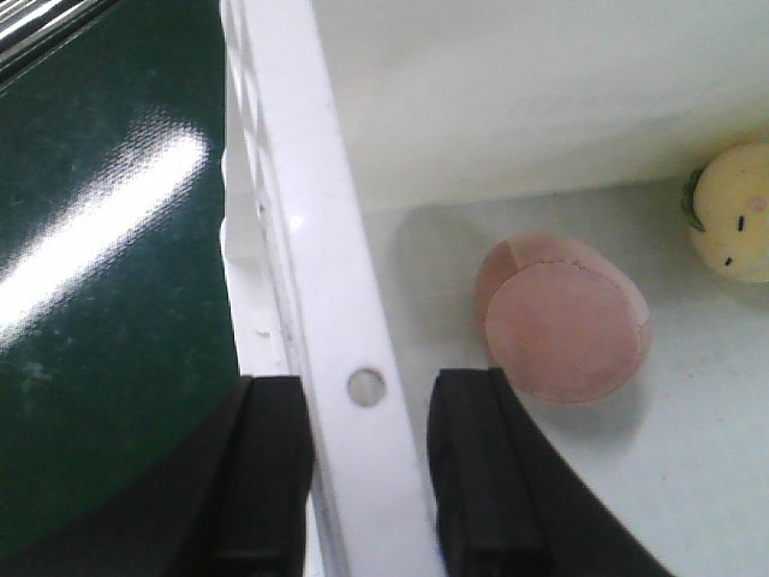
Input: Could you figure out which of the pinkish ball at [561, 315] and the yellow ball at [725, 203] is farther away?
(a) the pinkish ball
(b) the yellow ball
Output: (b)
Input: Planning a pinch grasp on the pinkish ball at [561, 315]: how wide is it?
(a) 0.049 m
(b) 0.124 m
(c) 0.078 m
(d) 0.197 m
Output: (c)
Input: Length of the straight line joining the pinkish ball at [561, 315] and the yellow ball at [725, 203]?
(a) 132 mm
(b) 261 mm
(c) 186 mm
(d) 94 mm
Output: (a)
